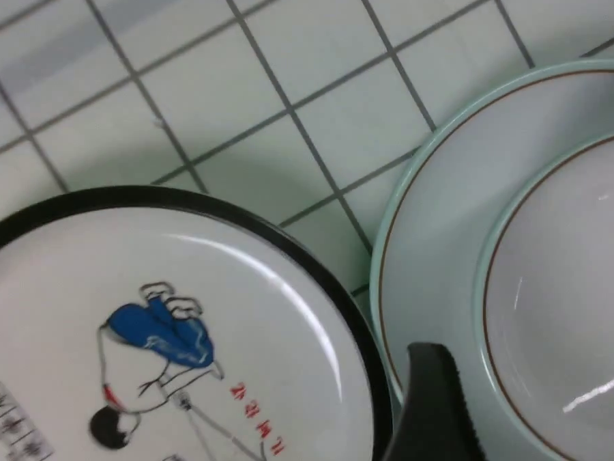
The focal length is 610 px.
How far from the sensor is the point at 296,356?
0.774ft

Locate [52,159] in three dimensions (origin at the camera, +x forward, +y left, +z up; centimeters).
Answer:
(23.2, 9.4, 2.6)

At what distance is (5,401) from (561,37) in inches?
9.92

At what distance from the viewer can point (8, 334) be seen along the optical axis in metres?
0.230

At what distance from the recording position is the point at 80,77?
0.229 m

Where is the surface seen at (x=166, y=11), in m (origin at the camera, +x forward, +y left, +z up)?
(0.228, 0.051, 0.080)

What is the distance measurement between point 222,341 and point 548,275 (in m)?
0.126

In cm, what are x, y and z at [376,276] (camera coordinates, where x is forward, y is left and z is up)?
(22.3, -2.5, -1.7)

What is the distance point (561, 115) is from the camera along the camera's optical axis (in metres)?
0.226

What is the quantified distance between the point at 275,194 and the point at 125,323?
0.074 metres

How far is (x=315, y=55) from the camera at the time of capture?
0.765ft

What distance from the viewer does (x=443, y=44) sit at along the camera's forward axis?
235 millimetres

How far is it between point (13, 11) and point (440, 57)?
15.6cm

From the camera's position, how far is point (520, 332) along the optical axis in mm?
229

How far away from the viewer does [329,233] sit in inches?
9.47

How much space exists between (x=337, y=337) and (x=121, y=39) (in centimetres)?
13.5

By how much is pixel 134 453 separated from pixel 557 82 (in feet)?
0.687

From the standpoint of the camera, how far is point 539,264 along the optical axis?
22.7 cm
